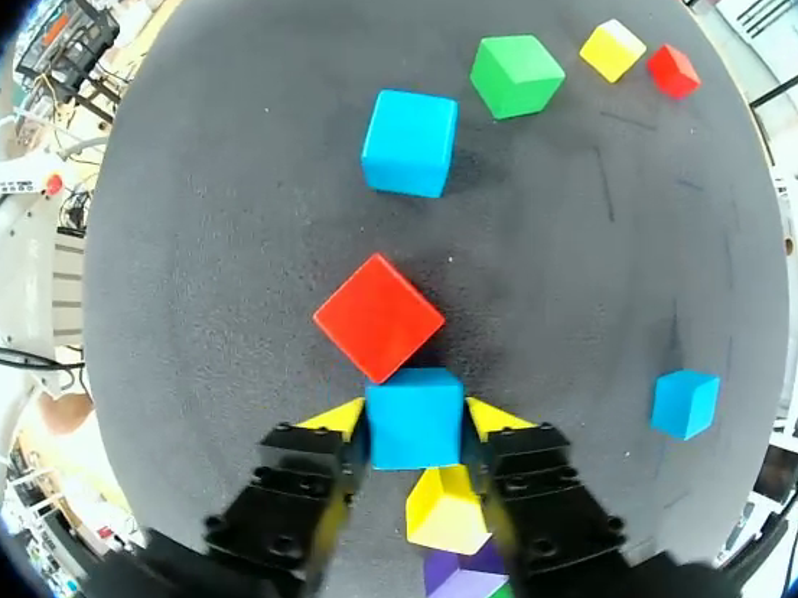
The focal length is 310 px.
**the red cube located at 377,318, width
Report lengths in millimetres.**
30 millimetres

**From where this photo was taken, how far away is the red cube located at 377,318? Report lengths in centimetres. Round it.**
9 centimetres

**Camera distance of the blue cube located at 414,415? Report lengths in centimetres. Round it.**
9 centimetres

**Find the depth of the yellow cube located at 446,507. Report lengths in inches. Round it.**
3 inches

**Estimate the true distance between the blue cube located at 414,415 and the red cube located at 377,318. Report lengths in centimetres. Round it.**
3 centimetres

